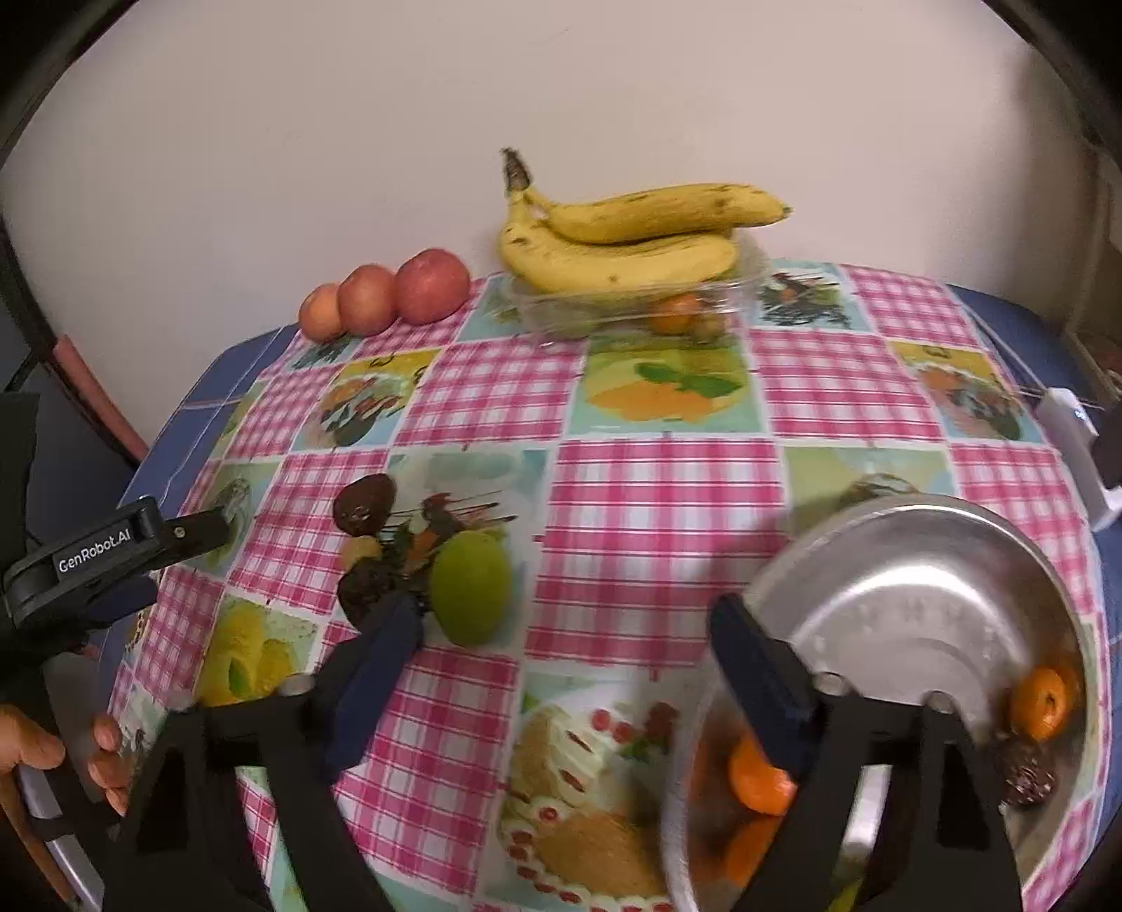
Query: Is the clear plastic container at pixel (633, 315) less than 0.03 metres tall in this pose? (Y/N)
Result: N.
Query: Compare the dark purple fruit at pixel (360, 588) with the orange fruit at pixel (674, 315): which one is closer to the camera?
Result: The dark purple fruit.
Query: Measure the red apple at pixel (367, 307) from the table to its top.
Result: About 0.055 metres.
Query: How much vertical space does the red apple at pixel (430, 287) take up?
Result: About 0.049 metres.
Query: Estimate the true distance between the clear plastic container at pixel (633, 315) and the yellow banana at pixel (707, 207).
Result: About 0.101 metres.
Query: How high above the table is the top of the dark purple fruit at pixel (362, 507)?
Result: About 0.026 metres.
